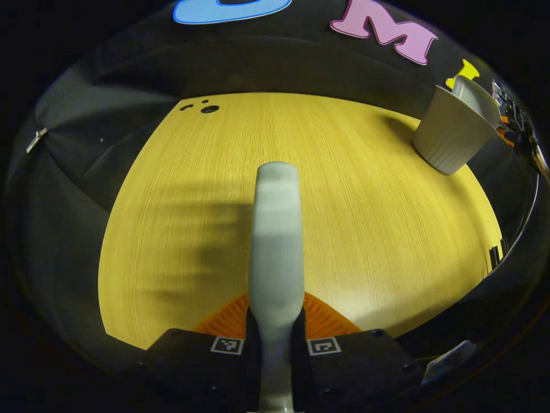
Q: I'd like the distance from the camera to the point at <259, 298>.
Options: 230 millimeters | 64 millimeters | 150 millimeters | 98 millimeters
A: 98 millimeters
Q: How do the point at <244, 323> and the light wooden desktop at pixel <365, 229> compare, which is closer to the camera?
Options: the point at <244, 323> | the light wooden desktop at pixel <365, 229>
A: the point at <244, 323>
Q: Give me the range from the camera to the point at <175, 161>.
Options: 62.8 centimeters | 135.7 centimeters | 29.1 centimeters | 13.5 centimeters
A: 29.1 centimeters
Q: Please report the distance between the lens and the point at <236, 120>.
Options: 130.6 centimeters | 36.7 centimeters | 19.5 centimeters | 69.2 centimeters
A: 36.7 centimeters
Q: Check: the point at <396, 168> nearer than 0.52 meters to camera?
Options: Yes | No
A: Yes
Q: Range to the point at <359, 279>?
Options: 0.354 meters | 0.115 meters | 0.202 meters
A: 0.202 meters
